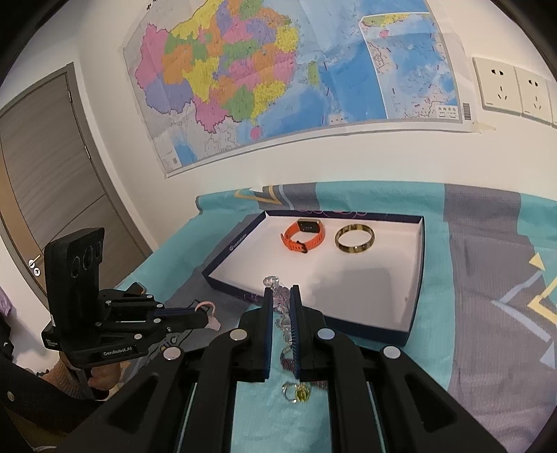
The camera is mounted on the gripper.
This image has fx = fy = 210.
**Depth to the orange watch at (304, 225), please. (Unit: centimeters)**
36.4cm

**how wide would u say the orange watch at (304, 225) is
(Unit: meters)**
0.069m

